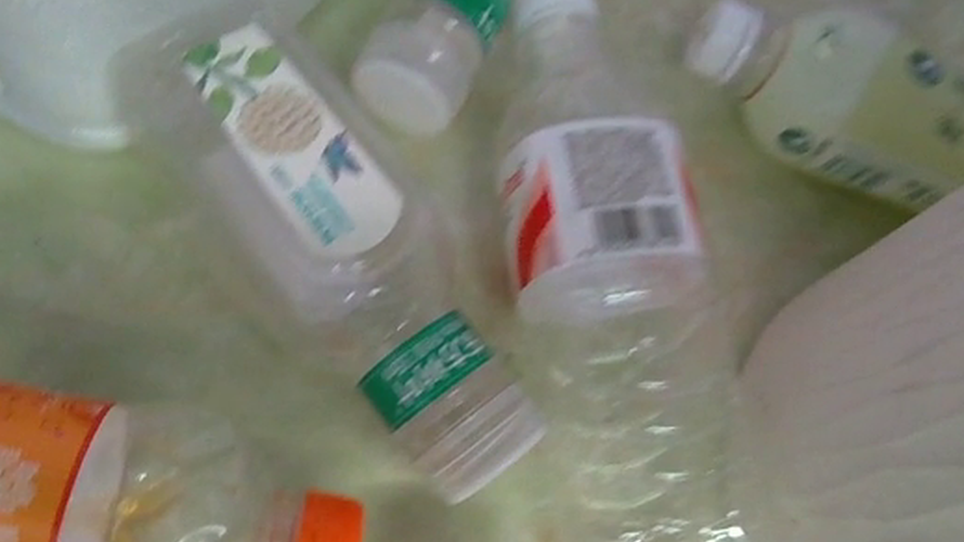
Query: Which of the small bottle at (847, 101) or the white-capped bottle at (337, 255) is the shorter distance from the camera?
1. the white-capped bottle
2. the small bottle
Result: 1
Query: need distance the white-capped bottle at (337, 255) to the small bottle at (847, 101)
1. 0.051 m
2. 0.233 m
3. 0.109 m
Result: 2
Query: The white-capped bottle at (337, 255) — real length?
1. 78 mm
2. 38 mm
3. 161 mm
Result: 3
